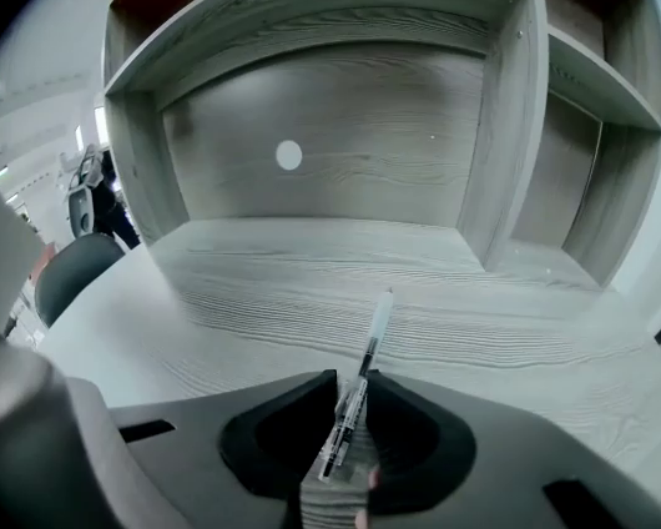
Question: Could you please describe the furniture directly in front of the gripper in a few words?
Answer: A desk with built-in shelves

Question: please estimate depth for the pen seen at (x=372, y=341)
Answer in meters.
Answer: About 0.127 metres.

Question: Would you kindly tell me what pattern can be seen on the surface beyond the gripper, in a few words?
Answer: Wavy wood grain

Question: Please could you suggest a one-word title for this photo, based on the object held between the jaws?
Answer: Pen

Question: Give me the depth of pixel (x=385, y=217). Answer in meters.
Answer: About 0.313 metres.

Question: Pixel (x=198, y=374) and pixel (x=223, y=305): which is further from the camera?
Answer: Pixel (x=223, y=305).

Question: Can you measure pixel (x=198, y=374) to pixel (x=423, y=182) in meters?
Answer: About 0.357 metres.

